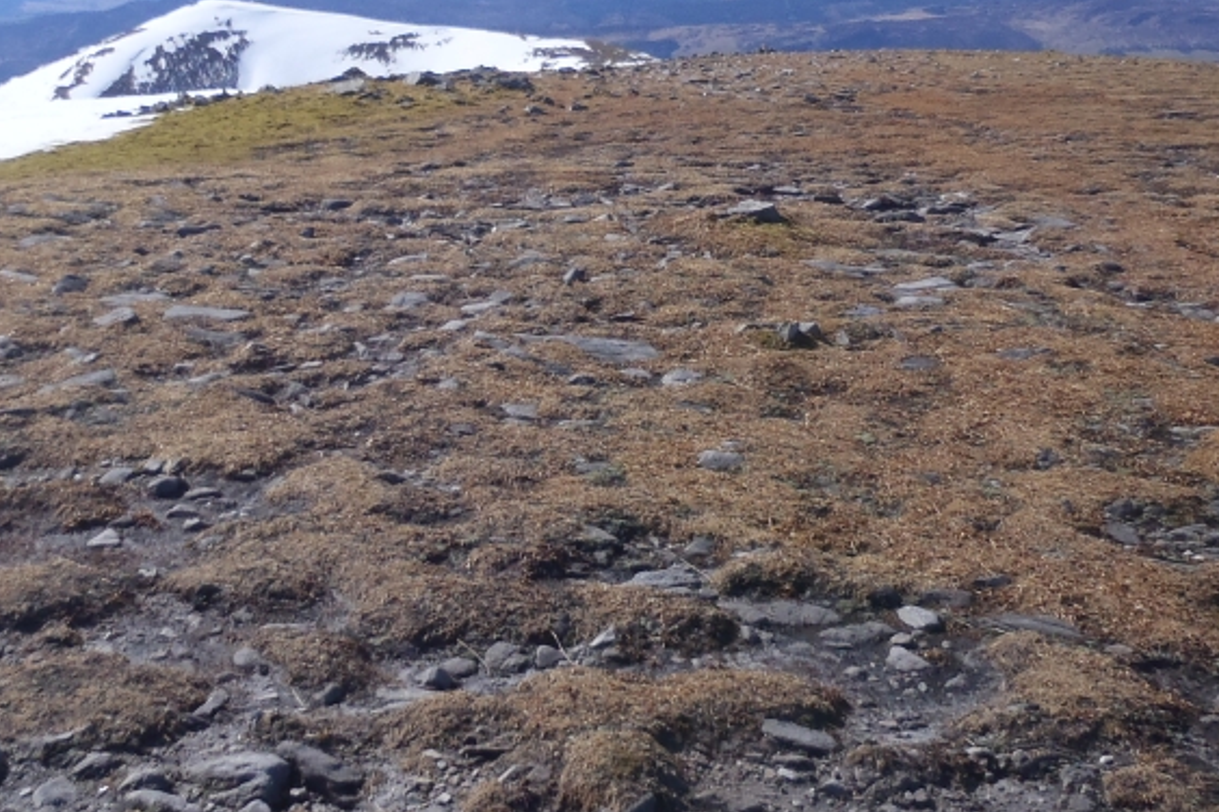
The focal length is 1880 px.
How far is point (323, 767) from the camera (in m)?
3.91
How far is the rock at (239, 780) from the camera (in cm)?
390.2
